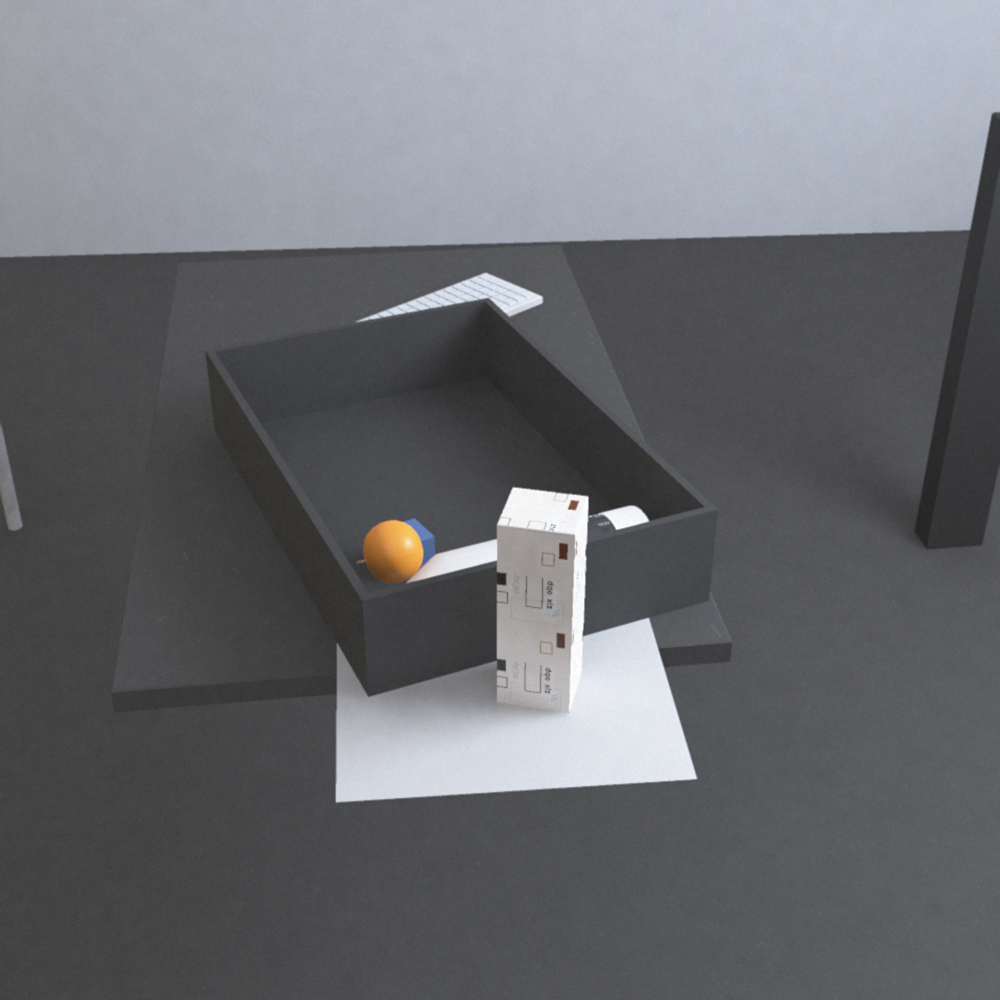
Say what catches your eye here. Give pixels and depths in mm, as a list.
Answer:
- box [540, 598]: 1357 mm

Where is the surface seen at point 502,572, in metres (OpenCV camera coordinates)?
(0.002, 0.068, 1.351)

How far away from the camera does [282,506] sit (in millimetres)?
1620

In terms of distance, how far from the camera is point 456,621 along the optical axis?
1444 mm

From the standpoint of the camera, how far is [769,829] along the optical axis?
7.303 ft

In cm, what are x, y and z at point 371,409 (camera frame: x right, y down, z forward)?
(-17.5, -12.3, 195.3)

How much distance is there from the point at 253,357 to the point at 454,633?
0.593 meters

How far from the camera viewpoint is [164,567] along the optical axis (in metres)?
1.639

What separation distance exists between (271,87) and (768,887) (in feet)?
8.930

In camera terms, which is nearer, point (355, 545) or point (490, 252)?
point (355, 545)

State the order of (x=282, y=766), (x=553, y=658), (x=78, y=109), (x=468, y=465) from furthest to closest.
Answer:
(x=78, y=109)
(x=282, y=766)
(x=468, y=465)
(x=553, y=658)

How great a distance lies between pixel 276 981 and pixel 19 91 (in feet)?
9.260

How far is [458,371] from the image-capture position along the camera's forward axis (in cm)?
201.1

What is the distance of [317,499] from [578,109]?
2599mm

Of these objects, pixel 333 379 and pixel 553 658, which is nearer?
pixel 553 658

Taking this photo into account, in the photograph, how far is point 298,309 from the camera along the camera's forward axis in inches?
88.06

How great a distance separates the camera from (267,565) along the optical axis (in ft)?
5.389

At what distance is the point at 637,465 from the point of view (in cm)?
165.1
